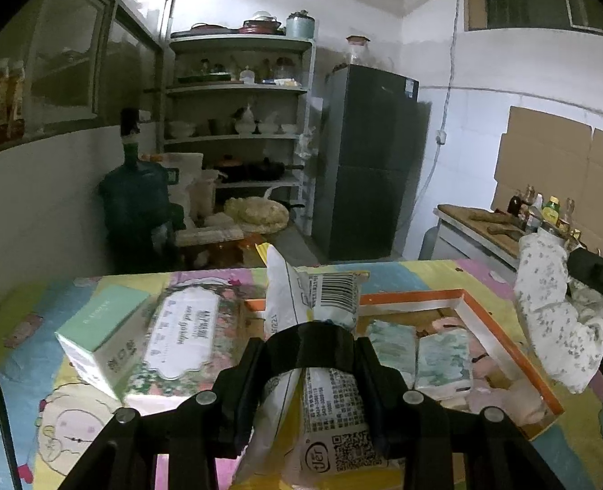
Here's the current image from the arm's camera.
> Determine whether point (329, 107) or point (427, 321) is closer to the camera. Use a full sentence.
Checking point (329, 107) against point (427, 321), the one with less depth is point (427, 321).
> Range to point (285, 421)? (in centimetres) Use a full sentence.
Point (285, 421) lies at roughly 7.5 cm from the camera.
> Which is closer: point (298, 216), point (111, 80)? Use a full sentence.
Of point (111, 80) and point (298, 216), the one nearer the lens is point (111, 80).
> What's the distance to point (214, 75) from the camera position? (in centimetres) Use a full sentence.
In camera coordinates, point (214, 75) has a depth of 152.0 cm.
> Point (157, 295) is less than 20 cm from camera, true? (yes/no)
no
